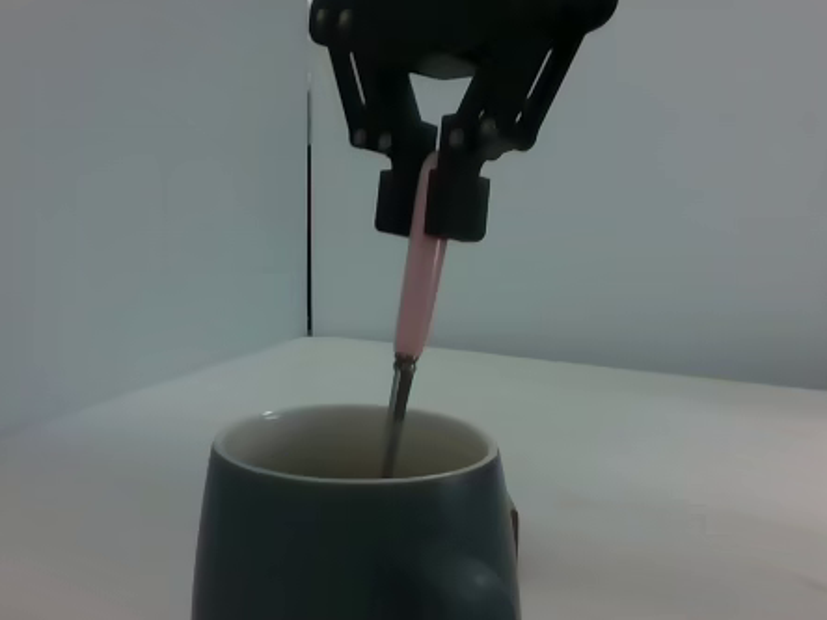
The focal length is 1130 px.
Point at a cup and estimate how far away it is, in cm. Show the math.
Position in the image: (352, 594)
Endpoints: (198, 543), (515, 543)
Size in pixels = 515 − 198 = 317 px
Actual size ≈ 8.2 cm
Distance from the camera = focal length × actual size / size in pixels = 1130 × 8.2 / 317 = 29.2 cm
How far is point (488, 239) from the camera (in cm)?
89.0
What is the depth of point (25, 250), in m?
0.67
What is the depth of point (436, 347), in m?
0.92
